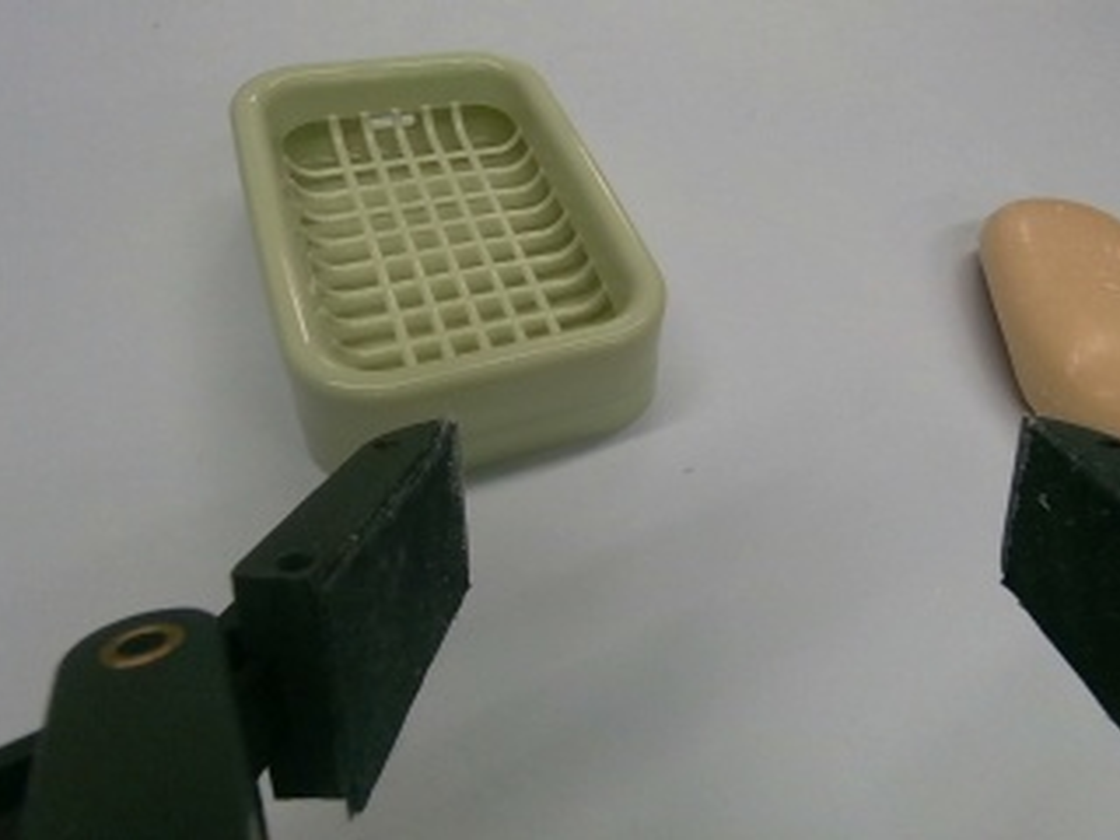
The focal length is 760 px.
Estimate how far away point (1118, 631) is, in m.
0.078
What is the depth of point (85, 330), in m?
0.183
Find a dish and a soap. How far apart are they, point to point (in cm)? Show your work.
Dish: at (442, 246), depth ~ 19.3 cm
Soap: at (1093, 313), depth ~ 20.5 cm
Gap in the image plane ~ 17.3 cm
Depth gap = 20.5 - 19.3 = 1.2 cm
Distance = sqrt(gap in the image plane**2 + depth gap**2) = sqrt(17.3**2 + 1.2**2) = 17.3 cm
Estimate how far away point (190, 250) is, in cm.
20.4
